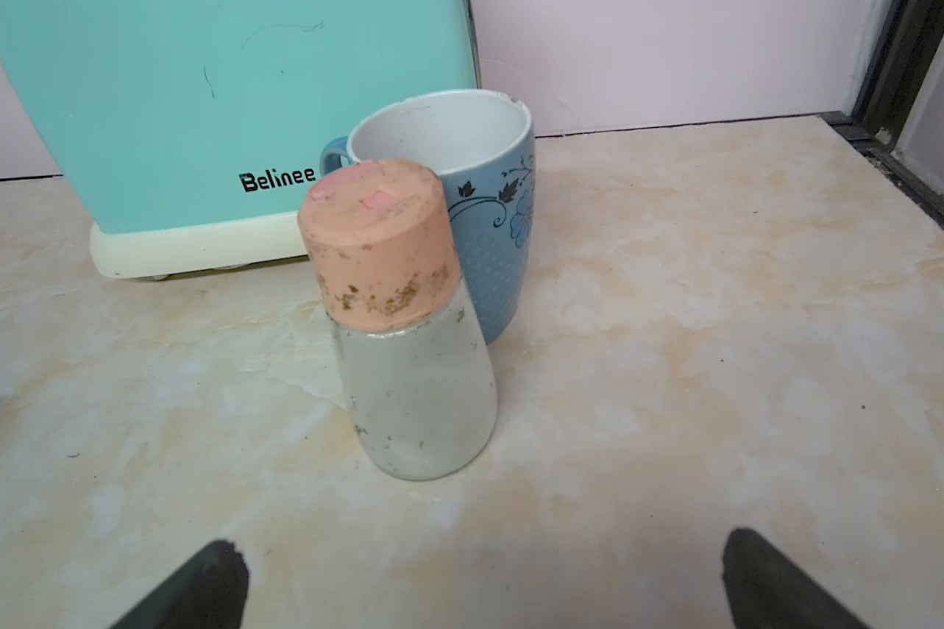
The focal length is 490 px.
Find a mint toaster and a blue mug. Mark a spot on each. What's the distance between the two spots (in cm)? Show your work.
Mint toaster: pixel (213, 9), depth ≈ 24.9 cm
Blue mug: pixel (463, 132), depth ≈ 25.0 cm
Gap across the image ≈ 13.8 cm
Depth gap = 25.0 − 24.9 = 0.1 cm
Distance = √(gap across the image² + depth gap²) = √(13.8² + 0.1²) = 13.8 cm
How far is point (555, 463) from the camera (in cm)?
21.2
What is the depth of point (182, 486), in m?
0.224
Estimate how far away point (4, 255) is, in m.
0.394
